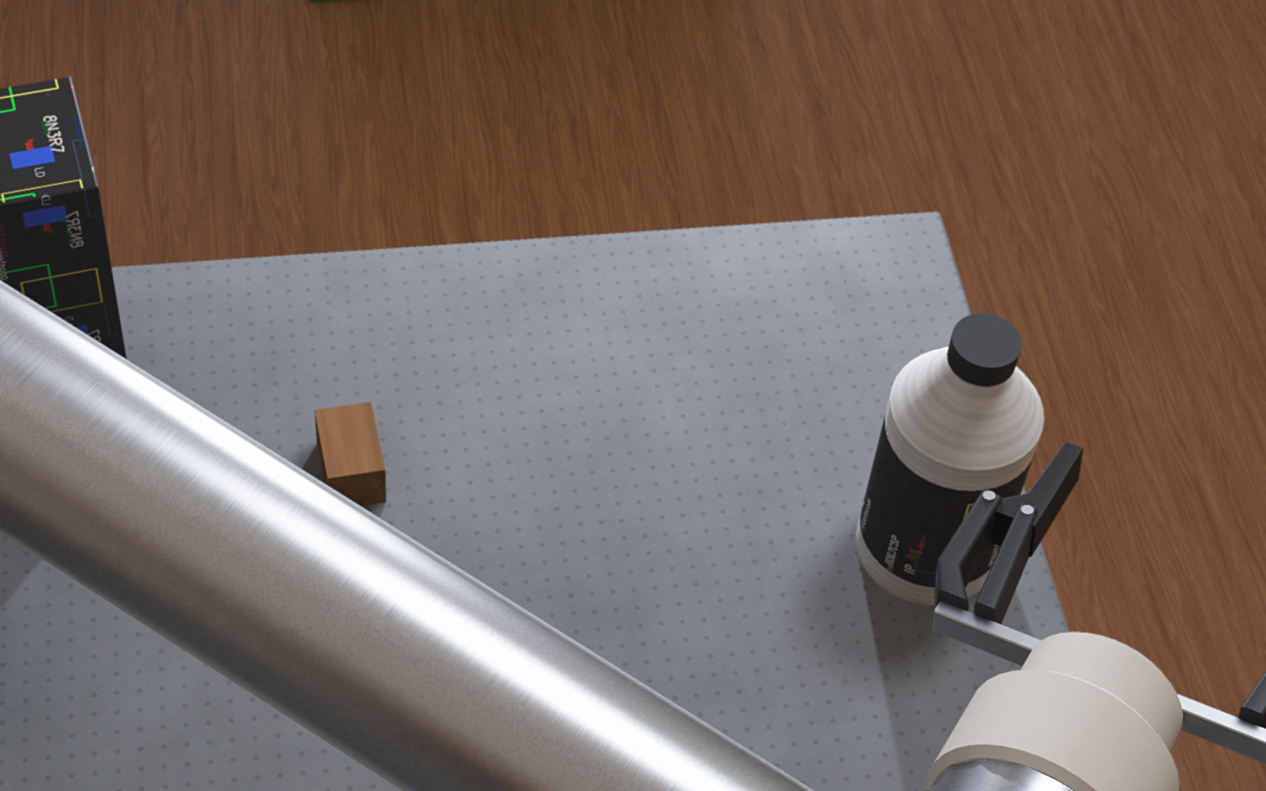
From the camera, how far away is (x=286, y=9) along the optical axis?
8.660 ft

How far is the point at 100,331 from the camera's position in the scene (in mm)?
1054

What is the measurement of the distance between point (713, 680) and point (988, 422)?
17.6cm

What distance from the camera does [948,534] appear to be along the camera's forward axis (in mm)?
1051

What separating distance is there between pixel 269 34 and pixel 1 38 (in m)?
0.29

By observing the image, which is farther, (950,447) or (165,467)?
(950,447)

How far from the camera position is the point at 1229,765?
2.11m

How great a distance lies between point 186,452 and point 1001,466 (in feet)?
1.37

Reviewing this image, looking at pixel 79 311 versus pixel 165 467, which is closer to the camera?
pixel 165 467

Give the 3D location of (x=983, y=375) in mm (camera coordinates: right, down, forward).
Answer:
(149, -9, 992)

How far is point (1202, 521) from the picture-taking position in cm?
228.2

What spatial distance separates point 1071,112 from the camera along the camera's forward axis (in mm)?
2622

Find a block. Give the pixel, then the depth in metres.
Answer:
(351, 453), 1.097 metres

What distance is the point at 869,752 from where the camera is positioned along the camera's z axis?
3.433 feet

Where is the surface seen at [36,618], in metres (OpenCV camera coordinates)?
(-0.271, 0.101, 1.061)

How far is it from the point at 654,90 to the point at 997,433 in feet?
5.36

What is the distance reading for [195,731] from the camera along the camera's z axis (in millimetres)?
1030
